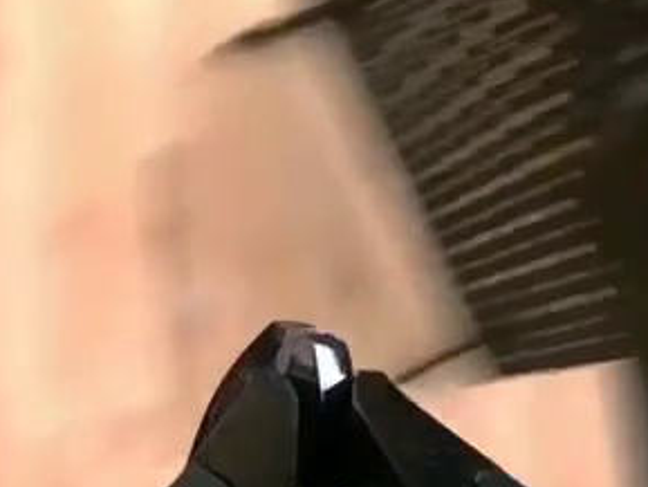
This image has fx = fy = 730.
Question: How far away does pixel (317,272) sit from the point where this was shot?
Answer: 50.2 centimeters or so.

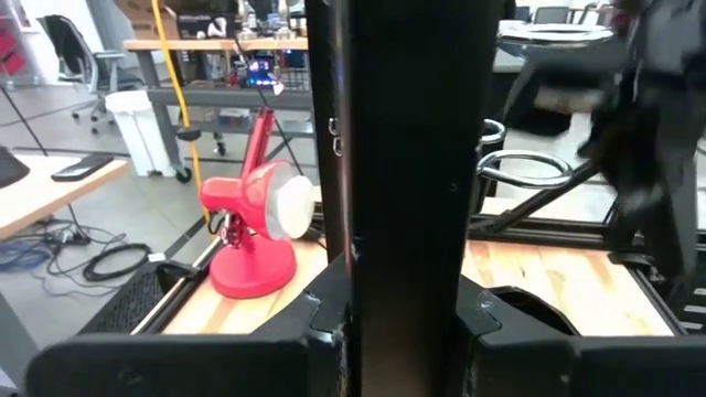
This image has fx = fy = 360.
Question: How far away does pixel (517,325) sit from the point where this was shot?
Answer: 6.0 centimeters or so.

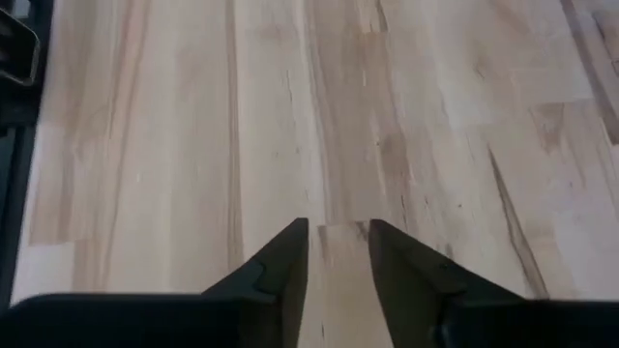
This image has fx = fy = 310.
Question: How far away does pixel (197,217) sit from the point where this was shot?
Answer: 18.7 centimeters or so.

